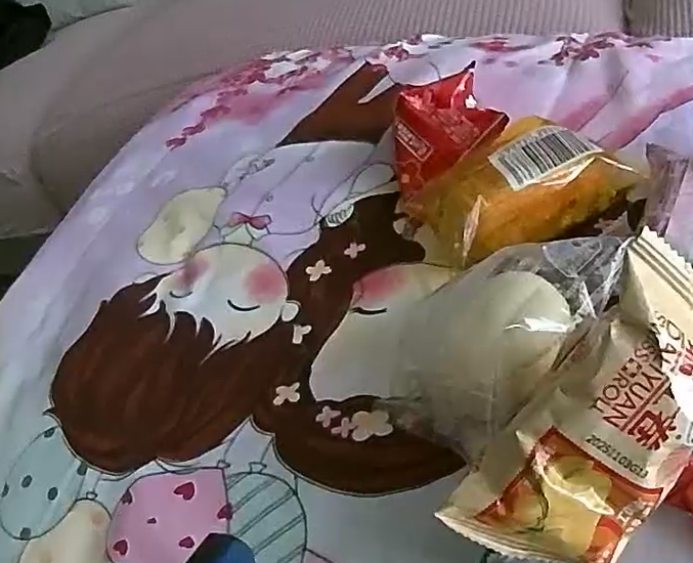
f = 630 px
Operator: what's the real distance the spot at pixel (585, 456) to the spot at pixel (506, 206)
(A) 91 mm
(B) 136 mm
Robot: (B)
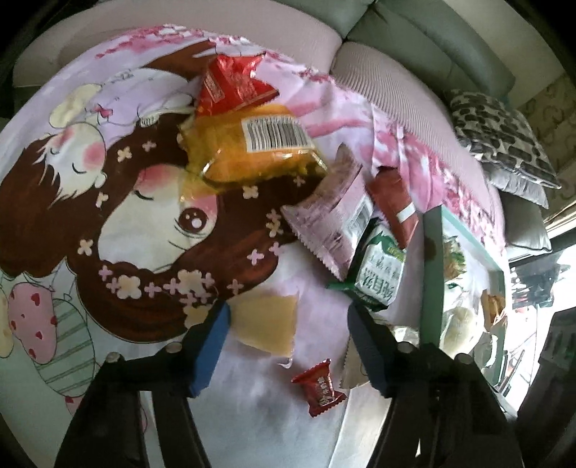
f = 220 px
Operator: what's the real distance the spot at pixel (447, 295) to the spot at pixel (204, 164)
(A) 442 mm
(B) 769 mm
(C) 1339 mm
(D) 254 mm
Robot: (D)
